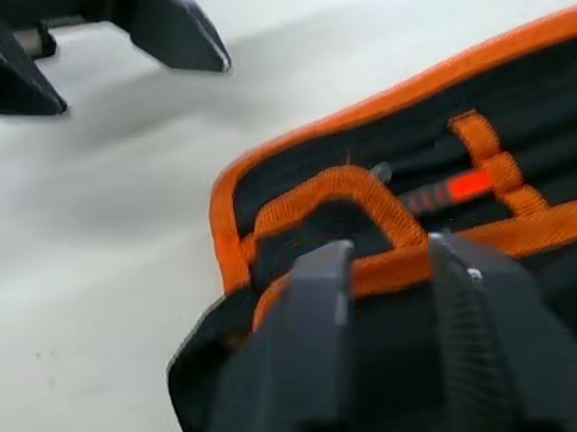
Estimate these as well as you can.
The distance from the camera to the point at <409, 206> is 0.166m.
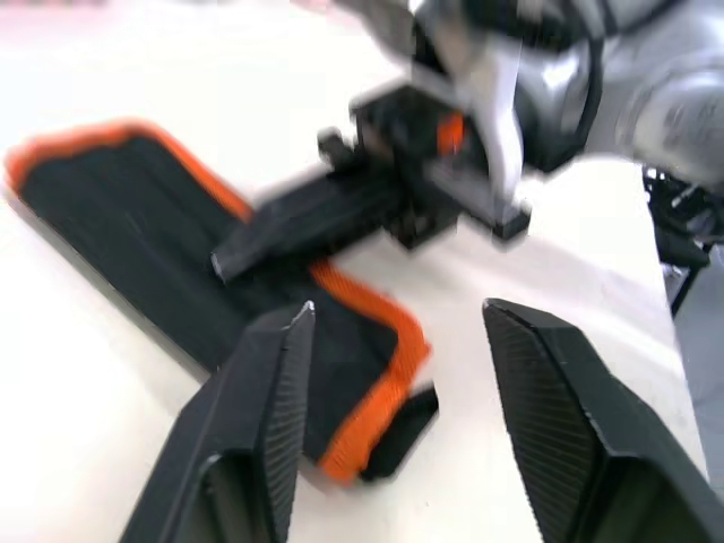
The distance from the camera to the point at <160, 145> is 0.221m.
